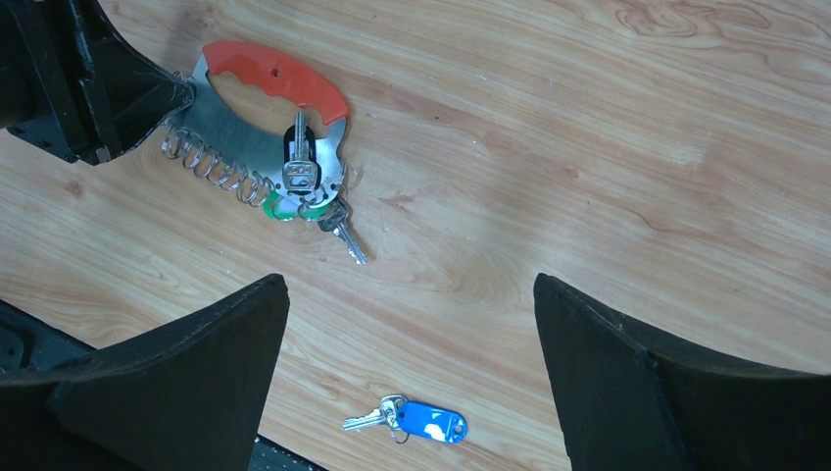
Query: Which way does the blue key seen at (431, 422) slide in the picture if it's pulled away from the red handle, right or left?
Result: Right
Query: If the image were rotated 180 degrees, which side of the red handle would the blue key seen at (431, 422) be on, right or left?
Result: Left
